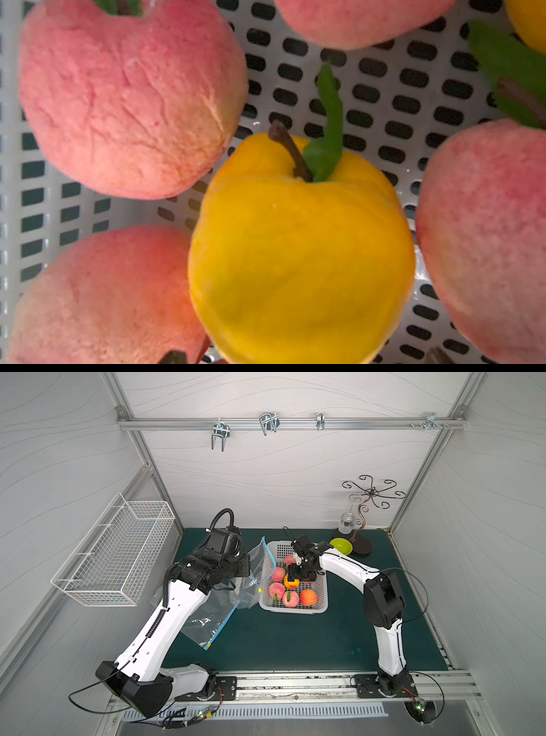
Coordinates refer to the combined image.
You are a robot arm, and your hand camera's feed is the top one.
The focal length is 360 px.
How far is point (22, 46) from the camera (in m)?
0.100
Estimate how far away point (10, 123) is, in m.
0.123
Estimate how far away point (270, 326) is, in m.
0.084
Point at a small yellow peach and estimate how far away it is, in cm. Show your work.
Location: (301, 264)
Opposite edges: (194, 230), (409, 296)
Apparent size = √((409 - 194)² + (296 - 230)²) = 225 px
Physical size ≈ 5.8 cm
Distance = focal length × physical size / apparent size = 360 × 5.8 / 225 = 9.3 cm
